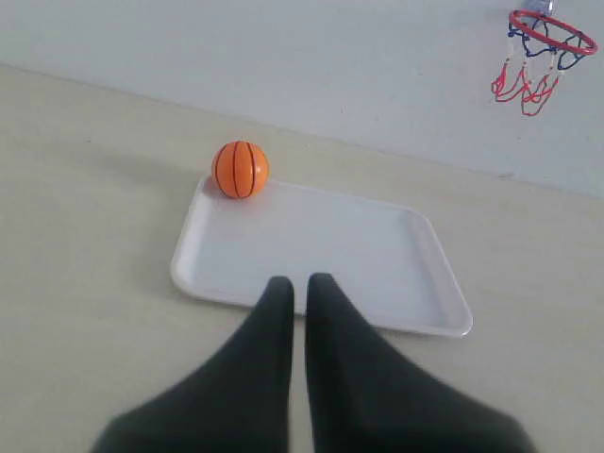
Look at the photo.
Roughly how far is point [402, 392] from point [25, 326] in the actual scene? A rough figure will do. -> Estimated: 318 mm.
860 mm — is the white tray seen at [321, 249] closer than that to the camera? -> yes
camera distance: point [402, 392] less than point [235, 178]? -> yes
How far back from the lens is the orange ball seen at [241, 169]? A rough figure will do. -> The camera is 471 mm from the orange ball seen at [241, 169].
